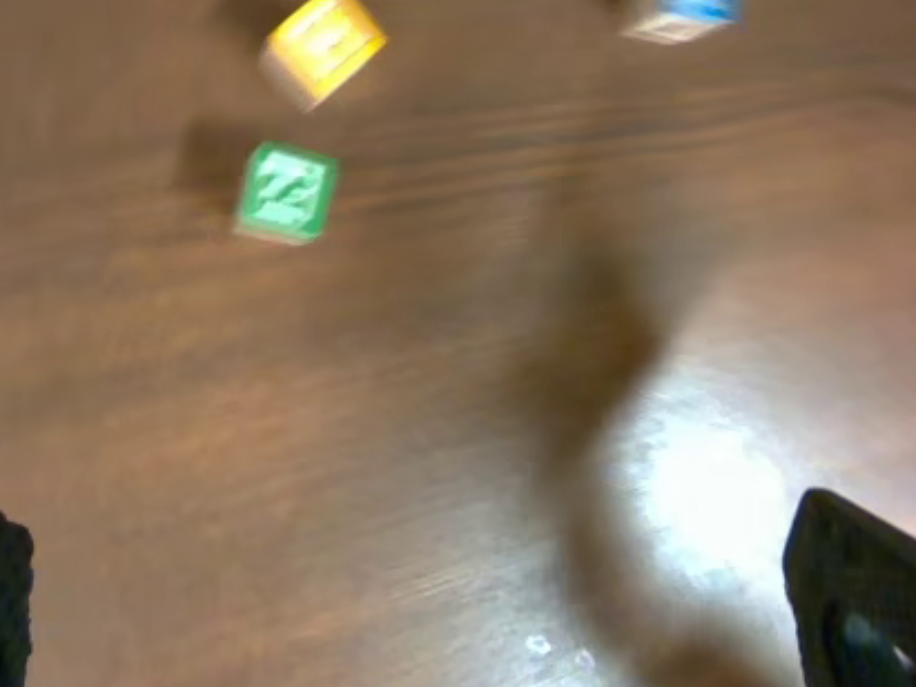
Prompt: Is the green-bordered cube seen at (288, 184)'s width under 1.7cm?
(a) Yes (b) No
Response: b

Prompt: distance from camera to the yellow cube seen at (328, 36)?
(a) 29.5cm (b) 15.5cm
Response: a

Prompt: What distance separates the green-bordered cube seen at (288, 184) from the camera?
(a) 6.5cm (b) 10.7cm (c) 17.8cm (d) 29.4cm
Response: d

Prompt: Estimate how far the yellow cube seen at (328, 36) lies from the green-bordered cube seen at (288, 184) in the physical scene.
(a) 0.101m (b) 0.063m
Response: b

